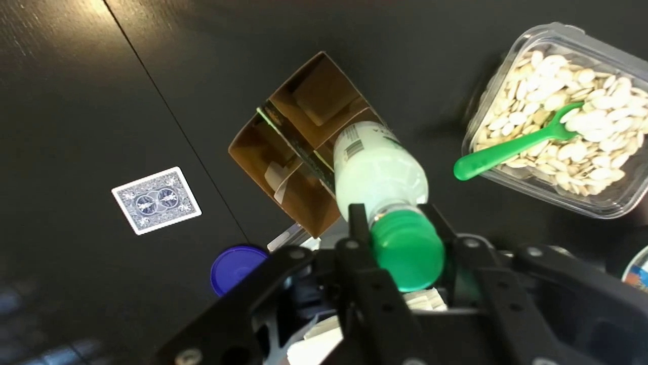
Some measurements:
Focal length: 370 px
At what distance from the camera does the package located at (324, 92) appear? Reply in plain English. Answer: From where the picture was taken, the package located at (324, 92) is about 0.398 m away.
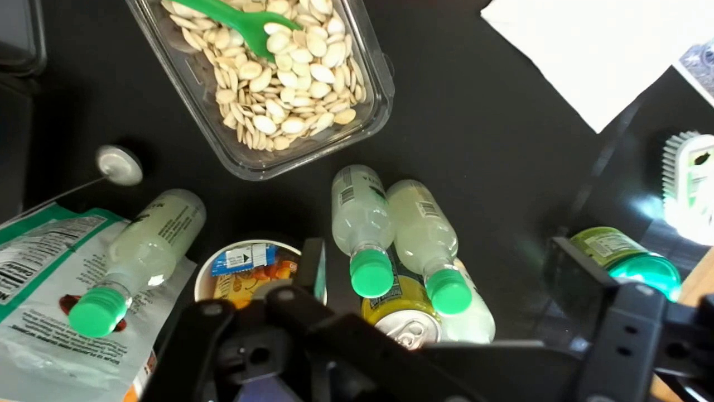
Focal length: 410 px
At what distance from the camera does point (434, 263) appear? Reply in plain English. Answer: From where the picture was taken, point (434, 263) is about 0.280 m away.
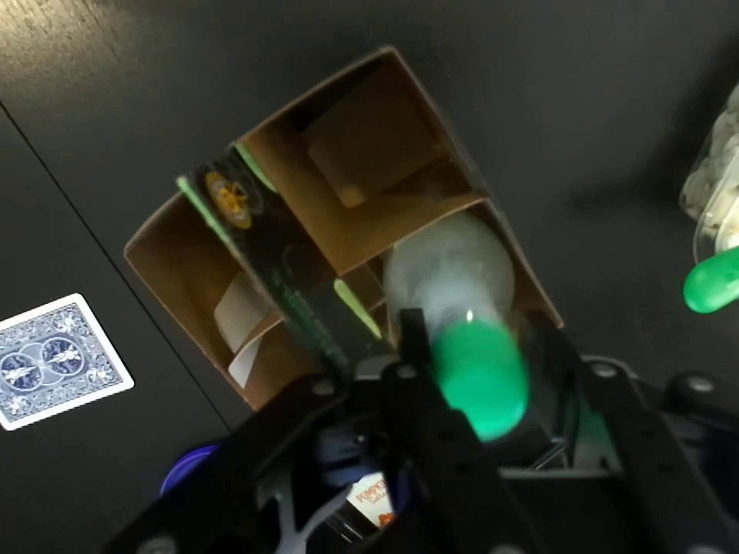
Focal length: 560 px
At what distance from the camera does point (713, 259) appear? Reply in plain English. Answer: From where the picture was taken, point (713, 259) is about 0.231 m away.
